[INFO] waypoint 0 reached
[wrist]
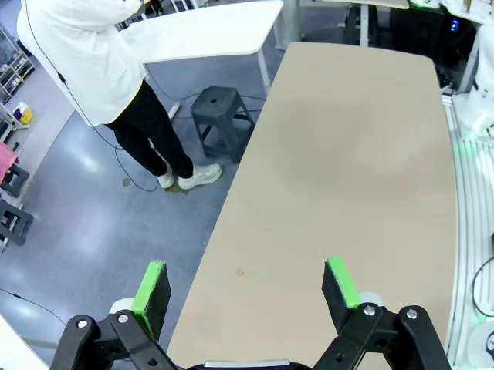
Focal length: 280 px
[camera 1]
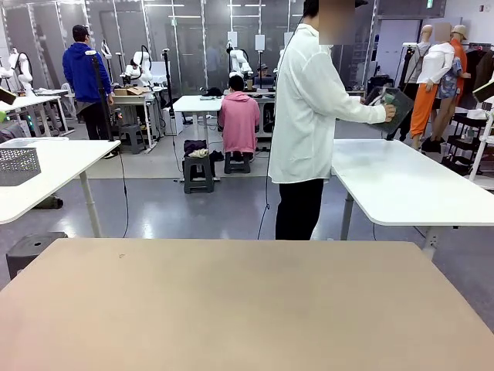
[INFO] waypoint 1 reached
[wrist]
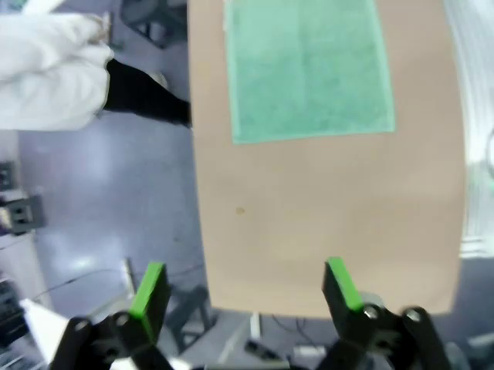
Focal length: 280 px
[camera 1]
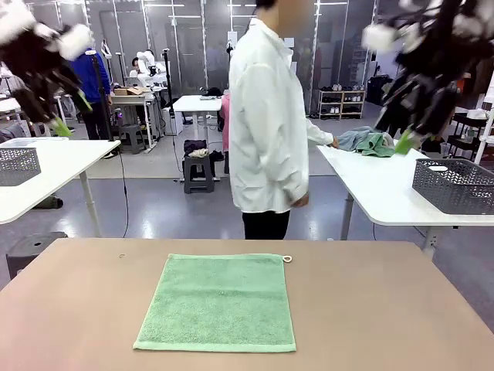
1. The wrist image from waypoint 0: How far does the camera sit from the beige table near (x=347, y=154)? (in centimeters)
71.8
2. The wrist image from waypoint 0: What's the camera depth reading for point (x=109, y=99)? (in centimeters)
108.5
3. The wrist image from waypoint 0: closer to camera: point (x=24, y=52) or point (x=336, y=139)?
point (x=336, y=139)
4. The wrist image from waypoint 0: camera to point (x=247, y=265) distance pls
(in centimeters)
62.8
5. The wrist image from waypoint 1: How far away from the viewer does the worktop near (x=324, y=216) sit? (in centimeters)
55.8
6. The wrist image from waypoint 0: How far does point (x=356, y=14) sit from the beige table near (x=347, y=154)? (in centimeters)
208.2
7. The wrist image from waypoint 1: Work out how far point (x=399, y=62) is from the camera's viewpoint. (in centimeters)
46.4
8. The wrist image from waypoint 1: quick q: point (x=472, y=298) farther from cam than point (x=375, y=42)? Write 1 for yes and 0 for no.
1
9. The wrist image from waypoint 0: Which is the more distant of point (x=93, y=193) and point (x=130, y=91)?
point (x=93, y=193)
